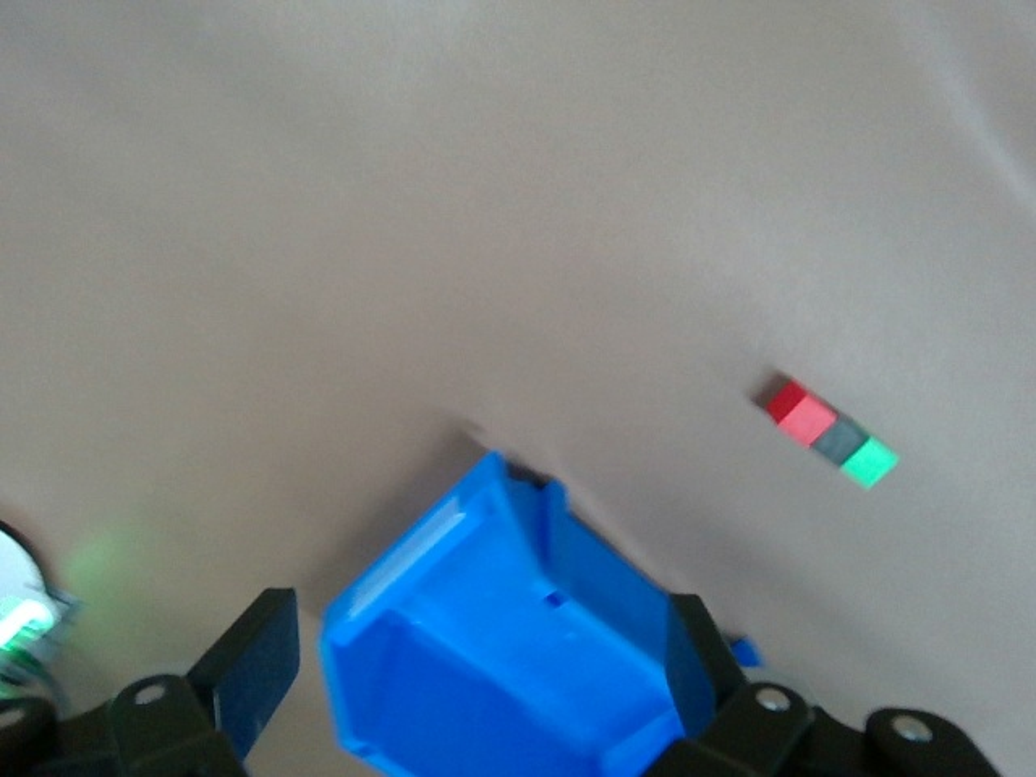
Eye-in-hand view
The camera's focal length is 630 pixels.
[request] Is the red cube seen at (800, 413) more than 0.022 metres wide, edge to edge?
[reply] Yep
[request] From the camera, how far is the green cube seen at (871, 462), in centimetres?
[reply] 50.3 centimetres
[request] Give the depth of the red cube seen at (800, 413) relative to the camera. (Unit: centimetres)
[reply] 50.0 centimetres
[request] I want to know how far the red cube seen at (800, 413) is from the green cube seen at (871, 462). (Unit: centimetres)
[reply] 7.1 centimetres
